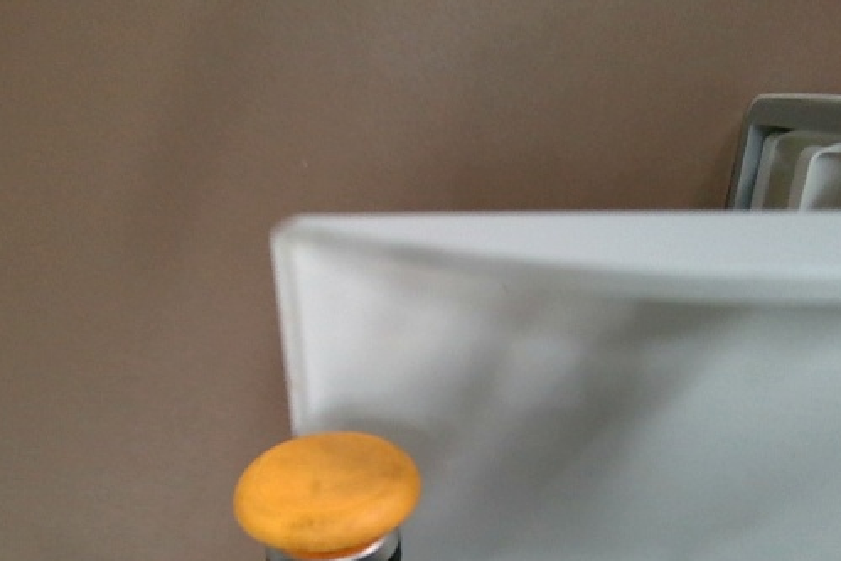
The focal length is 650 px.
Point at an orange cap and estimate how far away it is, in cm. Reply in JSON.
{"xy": [321, 496], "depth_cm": 13.2}
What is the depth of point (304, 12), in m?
0.320
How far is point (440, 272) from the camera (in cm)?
15.8
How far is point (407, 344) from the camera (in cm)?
16.8
